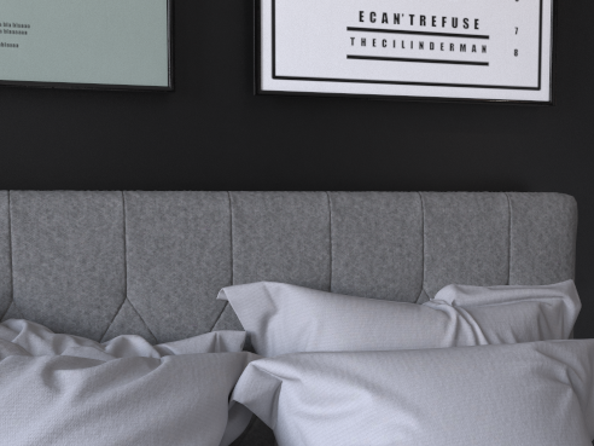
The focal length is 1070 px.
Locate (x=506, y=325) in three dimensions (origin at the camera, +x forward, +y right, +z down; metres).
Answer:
(2.41, 0.48, 0.23)

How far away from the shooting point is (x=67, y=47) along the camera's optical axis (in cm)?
241

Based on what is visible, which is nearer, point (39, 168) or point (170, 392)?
point (170, 392)

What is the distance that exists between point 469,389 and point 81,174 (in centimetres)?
102

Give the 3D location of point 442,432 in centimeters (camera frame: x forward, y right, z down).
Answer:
(193, 27, 38)

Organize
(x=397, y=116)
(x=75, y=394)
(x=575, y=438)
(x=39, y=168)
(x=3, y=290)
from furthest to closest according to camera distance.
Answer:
(x=397, y=116), (x=39, y=168), (x=3, y=290), (x=575, y=438), (x=75, y=394)

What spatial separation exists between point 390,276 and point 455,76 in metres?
0.54

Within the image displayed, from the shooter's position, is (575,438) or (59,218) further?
(59,218)

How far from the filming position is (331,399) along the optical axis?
2024 mm

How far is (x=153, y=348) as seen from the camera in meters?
2.23

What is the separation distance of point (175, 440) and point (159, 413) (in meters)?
0.05

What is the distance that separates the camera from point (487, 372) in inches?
81.2

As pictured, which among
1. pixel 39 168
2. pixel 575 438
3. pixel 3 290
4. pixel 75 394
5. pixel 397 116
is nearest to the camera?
pixel 75 394

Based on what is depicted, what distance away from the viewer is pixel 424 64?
8.63ft

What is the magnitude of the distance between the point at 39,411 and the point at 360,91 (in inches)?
45.2

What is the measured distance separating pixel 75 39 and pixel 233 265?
59cm

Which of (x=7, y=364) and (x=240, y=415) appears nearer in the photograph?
(x=7, y=364)

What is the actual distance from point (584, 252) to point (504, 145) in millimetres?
376

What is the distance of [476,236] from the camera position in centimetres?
256

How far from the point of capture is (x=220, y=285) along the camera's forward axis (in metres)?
2.39

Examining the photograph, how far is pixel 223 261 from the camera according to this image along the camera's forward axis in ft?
7.85

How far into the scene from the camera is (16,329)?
86.3 inches

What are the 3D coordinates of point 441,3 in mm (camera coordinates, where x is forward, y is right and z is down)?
(2637, 355, -538)
